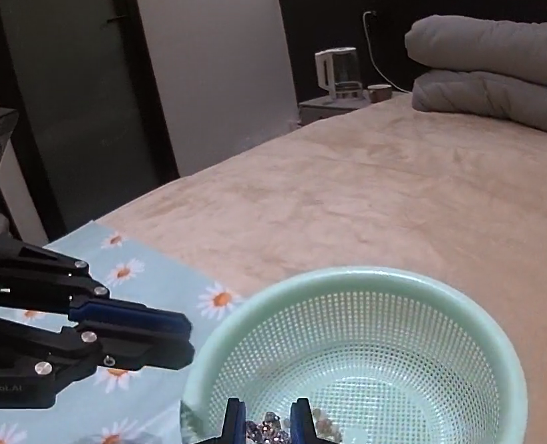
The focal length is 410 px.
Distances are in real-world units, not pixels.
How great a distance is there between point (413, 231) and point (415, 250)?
50 millimetres

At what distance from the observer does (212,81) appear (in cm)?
195.8

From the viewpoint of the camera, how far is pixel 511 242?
461 mm

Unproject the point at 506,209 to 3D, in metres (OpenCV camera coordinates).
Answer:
(0.344, -0.035, 0.543)

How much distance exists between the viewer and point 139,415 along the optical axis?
305mm

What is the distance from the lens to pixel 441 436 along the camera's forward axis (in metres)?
0.243

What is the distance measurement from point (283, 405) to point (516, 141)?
2.889ft

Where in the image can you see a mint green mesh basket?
[509,361]

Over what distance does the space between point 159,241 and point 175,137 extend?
1.395 metres

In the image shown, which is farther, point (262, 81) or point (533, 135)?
point (262, 81)

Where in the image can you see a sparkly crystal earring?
(270, 432)

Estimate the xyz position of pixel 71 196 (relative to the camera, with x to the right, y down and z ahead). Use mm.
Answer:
(-872, -145, 1645)

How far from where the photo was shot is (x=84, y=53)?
5.053 feet

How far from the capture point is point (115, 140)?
173.0 cm

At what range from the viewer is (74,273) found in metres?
0.200

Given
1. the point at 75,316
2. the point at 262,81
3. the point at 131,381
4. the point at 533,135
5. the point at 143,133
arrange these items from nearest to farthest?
the point at 75,316
the point at 131,381
the point at 533,135
the point at 143,133
the point at 262,81

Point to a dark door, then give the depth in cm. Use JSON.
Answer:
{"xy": [61, 54], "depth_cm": 147.6}

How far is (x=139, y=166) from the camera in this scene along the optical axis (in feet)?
6.008

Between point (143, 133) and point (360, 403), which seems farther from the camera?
point (143, 133)

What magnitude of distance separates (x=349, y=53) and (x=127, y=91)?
0.961 meters
